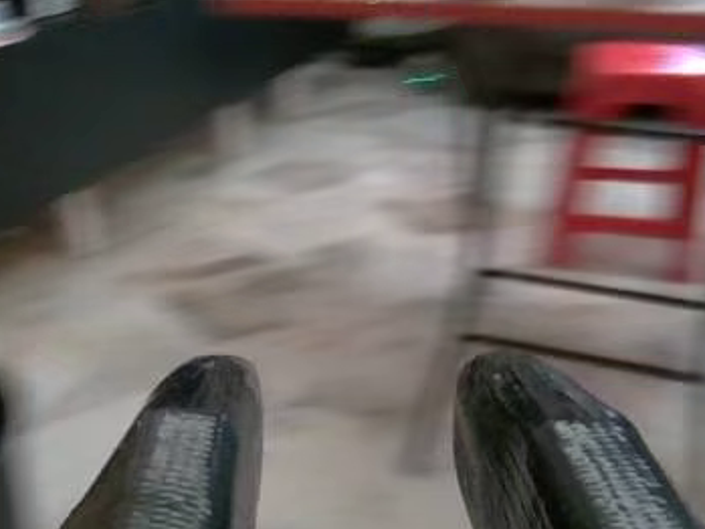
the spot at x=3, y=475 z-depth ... 90.3 cm
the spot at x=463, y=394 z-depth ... 9.8 cm
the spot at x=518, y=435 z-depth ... 7.5 cm
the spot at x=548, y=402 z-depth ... 7.8 cm
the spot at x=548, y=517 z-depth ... 6.7 cm
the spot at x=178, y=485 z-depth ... 6.3 cm
